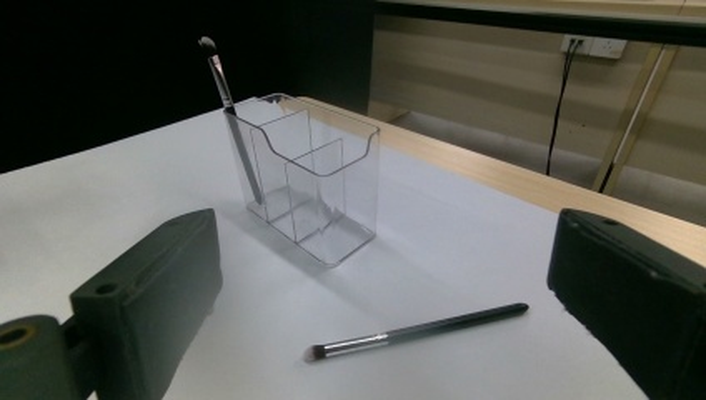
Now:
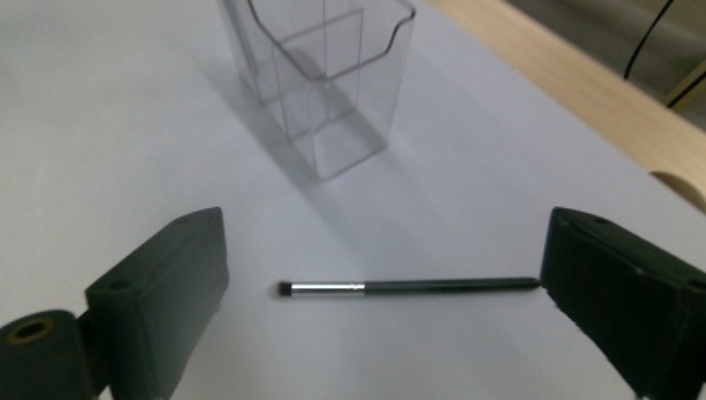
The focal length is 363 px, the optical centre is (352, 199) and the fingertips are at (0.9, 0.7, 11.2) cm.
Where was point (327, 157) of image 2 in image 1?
[330, 250]
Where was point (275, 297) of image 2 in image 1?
[310, 361]
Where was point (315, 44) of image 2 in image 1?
[308, 163]
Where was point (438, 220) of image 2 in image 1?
[434, 279]
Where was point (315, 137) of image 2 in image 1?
[320, 236]
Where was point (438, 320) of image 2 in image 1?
[457, 351]
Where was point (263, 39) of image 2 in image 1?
[278, 160]
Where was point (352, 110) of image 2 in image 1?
[342, 216]
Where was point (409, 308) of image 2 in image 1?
[429, 347]
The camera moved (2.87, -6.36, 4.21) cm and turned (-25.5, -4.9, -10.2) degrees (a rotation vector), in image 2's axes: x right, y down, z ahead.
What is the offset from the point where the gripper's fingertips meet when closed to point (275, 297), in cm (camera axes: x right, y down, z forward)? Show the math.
Match in image 1: (310, 361)
Lens distortion: small
Without the rotation = (310, 361) rotated by (25.5, 4.9, 10.2) degrees = (332, 184)
Shift in y = 184 − 297 = -113 px
Pixels from centre = 184 − 199 = -15 px
Depth = (focal length × move down − pixels from centre × move ahead) ÷ shift = (363 × (-6.36) − (-15) × 4.21) ÷ (-113) = (-2308.68 − (-63.15)) ÷ (-113) = -2245.53 ÷ (-113) = 19.9 cm
Right of the camera = (x − centre x) × depth ÷ focal length = (275 − 352) × 19.9 ÷ 363 = -4.2 cm
Down from the camera = (y − centre y) × depth ÷ focal length = (297 − 199) × 19.9 ÷ 363 = 5.4 cm
From the fingertips = (right, down, depth) − fingertips = (-4.2, 5.4, 19.9) − (0.9, 0.7, 11.2) = (-5.1, 4.7, 8.7) cm
Between the fingers? no
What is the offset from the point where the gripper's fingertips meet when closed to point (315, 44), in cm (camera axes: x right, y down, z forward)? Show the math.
Match in image 1: (308, 163)
Lens distortion: small
Without the rotation = (308, 163) rotated by (25.5, 4.9, 10.2) degrees = (359, -25)
Shift in y = -25 − 44 = -69 px
Pixels from centre = -25 − 199 = -224 px
Depth = (focal length × move down − pixels from centre × move ahead) ÷ shift = (363 × (-6.36) − (-224) × 4.21) ÷ (-69) = (-2308.68 − (-943.04)) ÷ (-69) = -1365.64 ÷ (-69) = 19.8 cm
Right of the camera = (x − centre x) × depth ÷ focal length = (315 − 352) × 19.8 ÷ 363 = -2.0 cm
Down from the camera = (y − centre y) × depth ÷ focal length = (44 − 199) × 19.8 ÷ 363 = -8.5 cm
From the fingertips = (right, down, depth) − fingertips = (-2.0, -8.5, 19.8) − (0.9, 0.7, 11.2) = (-2.9, -9.2, 8.6) cm
Between the fingers? no
